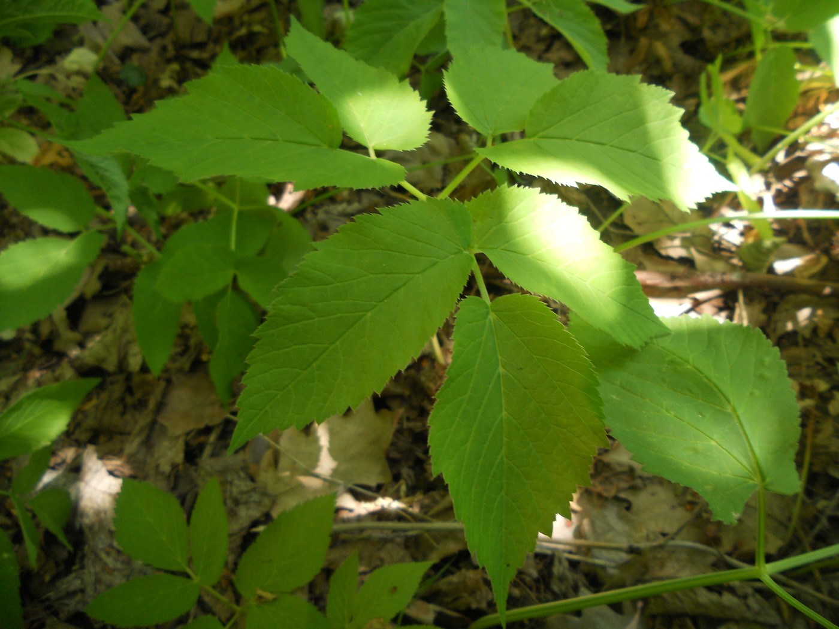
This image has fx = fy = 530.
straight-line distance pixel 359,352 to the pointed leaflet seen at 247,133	5.9 cm
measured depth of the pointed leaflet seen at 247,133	12.4 cm
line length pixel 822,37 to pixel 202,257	20.8 cm
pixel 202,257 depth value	16.5 cm
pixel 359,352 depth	11.2 cm
